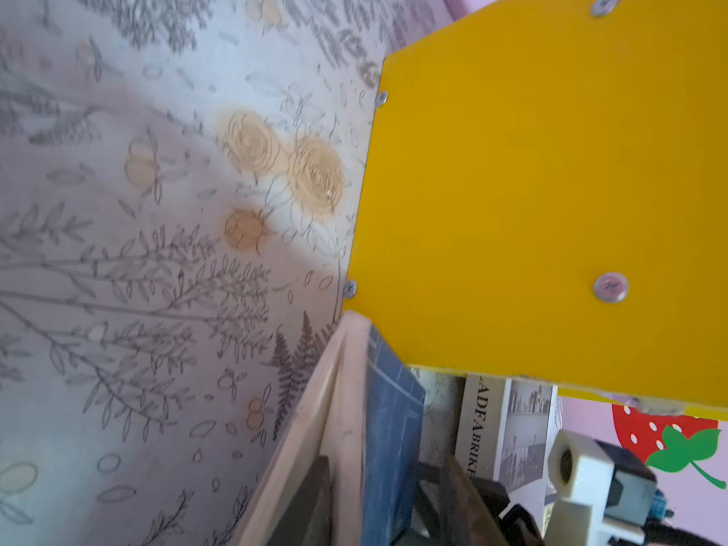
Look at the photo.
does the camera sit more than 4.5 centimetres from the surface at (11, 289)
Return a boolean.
True

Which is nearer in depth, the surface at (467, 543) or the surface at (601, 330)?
The surface at (467, 543)

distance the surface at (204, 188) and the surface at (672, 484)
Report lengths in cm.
87.6 centimetres

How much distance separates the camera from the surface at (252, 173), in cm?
17.2 centimetres

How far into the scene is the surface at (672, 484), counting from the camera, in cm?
60.1 centimetres

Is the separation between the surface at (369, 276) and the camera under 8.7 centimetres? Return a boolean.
False

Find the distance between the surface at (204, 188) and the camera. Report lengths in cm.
15.5 centimetres

